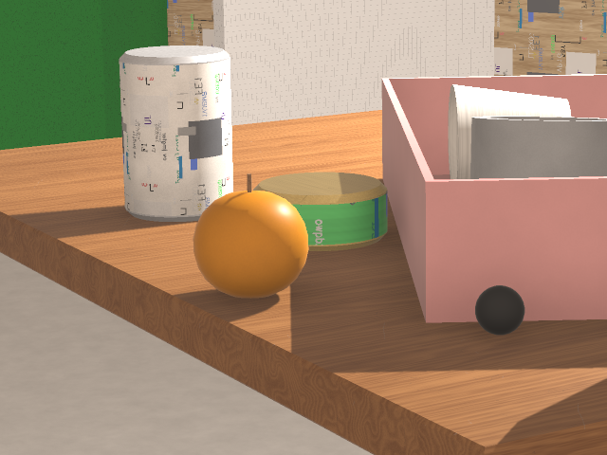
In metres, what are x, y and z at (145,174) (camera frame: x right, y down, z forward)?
(-0.105, -0.035, 1.169)

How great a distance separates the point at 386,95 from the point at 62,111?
14.381ft

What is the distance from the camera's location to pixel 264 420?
3664mm

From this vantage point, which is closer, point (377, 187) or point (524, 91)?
point (377, 187)

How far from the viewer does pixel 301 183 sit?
1115 millimetres

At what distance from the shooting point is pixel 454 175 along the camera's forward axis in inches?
49.36

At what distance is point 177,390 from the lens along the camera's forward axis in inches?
152.58

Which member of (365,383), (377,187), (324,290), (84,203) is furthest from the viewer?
(84,203)

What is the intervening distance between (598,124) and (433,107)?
0.803ft

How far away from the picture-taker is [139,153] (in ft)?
3.834

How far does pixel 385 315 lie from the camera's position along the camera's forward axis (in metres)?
0.937

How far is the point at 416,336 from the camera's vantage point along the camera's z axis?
0.896 m

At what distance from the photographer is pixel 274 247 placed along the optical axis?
3.109 ft

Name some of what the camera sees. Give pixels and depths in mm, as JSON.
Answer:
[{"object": "can", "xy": [175, 131], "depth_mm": 1158}]

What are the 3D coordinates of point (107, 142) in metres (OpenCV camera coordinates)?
(-0.165, -0.072, 1.489)

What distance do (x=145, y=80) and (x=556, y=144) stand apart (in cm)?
27.6

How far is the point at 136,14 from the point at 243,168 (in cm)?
447.8

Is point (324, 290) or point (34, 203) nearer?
point (324, 290)
